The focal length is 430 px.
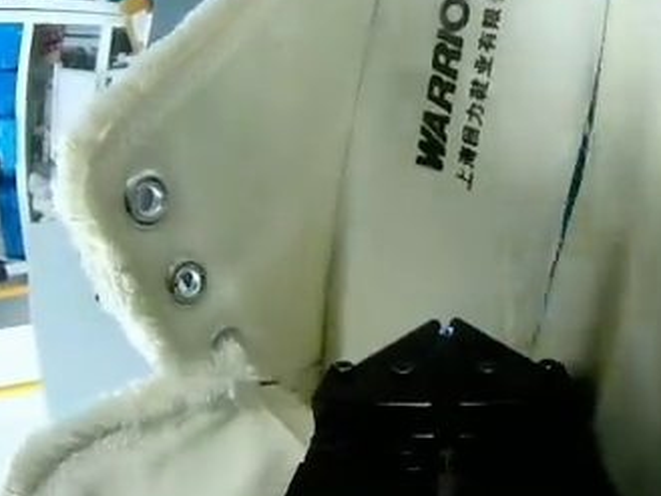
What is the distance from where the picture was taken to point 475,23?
0.082 meters

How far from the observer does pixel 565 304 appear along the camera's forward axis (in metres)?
0.089

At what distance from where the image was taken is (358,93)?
0.110 meters

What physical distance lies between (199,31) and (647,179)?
0.096 m

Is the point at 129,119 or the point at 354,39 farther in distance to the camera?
the point at 354,39

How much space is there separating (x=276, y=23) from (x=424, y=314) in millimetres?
83

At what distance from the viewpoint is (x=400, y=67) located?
10.0 centimetres

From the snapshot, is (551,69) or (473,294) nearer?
(551,69)

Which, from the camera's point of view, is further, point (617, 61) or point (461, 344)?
point (461, 344)

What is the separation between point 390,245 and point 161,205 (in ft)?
0.200

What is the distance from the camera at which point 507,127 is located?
0.276ft

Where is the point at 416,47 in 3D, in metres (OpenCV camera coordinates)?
(0.020, -0.049, 0.095)

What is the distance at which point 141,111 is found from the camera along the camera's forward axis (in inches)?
2.91

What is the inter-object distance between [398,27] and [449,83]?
0.021m

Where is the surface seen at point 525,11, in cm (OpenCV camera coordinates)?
(4.0, -5.0, 7.3)

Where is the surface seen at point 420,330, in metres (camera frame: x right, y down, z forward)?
(0.022, 0.021, 0.105)

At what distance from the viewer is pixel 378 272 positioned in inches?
4.72

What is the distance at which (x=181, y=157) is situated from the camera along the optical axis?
0.085 meters

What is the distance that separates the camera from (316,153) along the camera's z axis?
0.109 metres

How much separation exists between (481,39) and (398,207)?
1.89 inches

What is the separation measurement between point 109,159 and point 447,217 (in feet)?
0.255
